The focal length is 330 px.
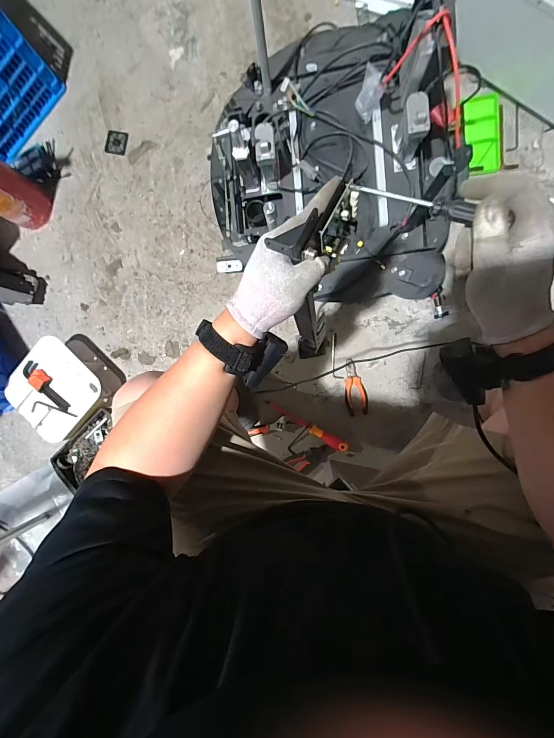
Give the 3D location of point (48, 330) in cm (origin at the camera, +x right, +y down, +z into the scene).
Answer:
(-72.5, -11.7, 100.3)

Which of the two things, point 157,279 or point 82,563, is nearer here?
point 82,563

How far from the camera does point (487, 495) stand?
0.438 m

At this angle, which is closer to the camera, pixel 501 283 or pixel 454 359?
pixel 501 283

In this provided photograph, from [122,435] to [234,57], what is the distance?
112.8 cm

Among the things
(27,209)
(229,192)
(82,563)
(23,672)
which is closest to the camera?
(23,672)

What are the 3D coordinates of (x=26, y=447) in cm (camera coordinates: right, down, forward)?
(-84.8, 26.9, 105.1)

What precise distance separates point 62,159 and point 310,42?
2.514 ft

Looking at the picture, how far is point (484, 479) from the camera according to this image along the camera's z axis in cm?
45.0

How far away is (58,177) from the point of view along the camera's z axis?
1001 millimetres

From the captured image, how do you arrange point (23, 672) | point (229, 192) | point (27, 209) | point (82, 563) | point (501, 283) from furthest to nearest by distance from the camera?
point (27, 209)
point (229, 192)
point (501, 283)
point (82, 563)
point (23, 672)

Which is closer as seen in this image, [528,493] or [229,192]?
[528,493]

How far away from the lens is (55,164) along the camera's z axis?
99.5 centimetres

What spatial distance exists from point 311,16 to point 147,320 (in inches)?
36.71

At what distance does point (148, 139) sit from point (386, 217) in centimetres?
74.4

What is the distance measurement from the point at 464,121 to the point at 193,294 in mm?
816

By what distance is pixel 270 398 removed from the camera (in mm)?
938

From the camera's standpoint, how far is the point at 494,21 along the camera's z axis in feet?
2.530

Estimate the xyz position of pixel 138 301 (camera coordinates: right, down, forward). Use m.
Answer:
(-0.424, -0.199, 0.984)

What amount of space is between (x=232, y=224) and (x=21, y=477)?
1016mm

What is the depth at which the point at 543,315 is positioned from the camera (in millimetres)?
321

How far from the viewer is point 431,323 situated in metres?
0.908

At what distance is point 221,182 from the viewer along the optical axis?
2.535ft
